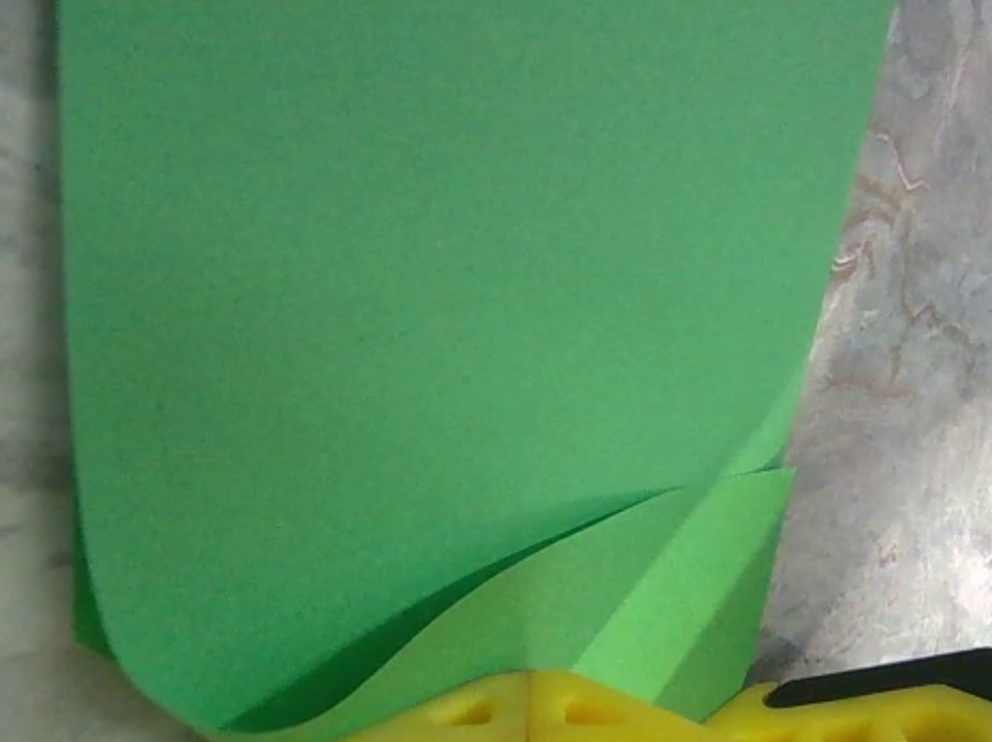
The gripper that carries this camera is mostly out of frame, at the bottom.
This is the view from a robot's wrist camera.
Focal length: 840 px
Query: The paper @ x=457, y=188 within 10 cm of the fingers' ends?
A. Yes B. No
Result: A
